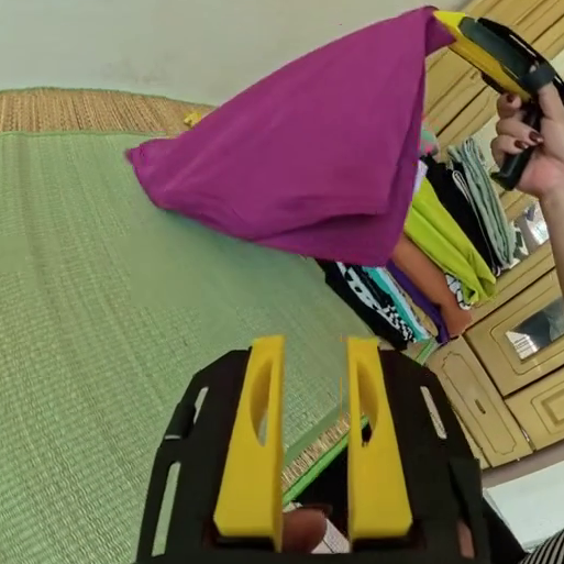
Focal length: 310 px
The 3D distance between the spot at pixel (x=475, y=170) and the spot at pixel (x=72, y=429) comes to 120 cm.
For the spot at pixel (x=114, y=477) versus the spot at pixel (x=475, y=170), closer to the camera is the spot at pixel (x=114, y=477).
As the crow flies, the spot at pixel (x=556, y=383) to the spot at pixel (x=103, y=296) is 187 cm.
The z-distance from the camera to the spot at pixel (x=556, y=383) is 114 cm.
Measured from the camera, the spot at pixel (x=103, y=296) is 39 cm away.
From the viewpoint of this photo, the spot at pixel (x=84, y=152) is 56 cm away.
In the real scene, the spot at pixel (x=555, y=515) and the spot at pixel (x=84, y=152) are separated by 258 cm, point to point.
